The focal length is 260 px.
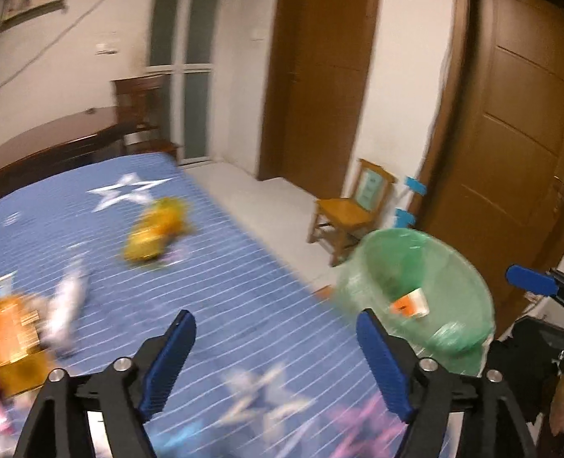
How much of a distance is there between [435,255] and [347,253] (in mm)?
1084

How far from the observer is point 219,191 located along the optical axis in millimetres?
1947

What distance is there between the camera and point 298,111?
183.7cm

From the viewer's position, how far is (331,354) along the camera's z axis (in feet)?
0.688

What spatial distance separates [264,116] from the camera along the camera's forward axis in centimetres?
185.4

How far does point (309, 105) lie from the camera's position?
173.6 cm

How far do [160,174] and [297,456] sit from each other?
0.507 meters

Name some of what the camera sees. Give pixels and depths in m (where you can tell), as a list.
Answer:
- green bag liner (442,253): 0.376 m
- orange-and-white scrap (411,304): 0.359 m
- small wooden chair (349,215): 1.297 m
- blue star-print tablecloth (235,294): 0.255 m
- brown door (525,128)
- yellow wrapper (156,230): 0.277 m

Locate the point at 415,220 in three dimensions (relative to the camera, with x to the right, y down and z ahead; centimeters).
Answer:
(71.2, -5.4, 123.3)

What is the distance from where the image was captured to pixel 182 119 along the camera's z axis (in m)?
2.069

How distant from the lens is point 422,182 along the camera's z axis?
1106mm

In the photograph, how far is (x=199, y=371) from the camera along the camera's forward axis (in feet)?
0.582

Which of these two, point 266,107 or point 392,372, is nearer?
point 392,372

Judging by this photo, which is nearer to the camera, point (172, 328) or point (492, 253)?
point (172, 328)

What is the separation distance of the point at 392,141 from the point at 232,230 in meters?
1.131

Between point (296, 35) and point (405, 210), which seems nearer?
point (405, 210)

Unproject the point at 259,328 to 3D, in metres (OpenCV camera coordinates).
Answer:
(-0.021, 0.093, 0.224)

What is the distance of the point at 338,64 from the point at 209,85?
1204mm
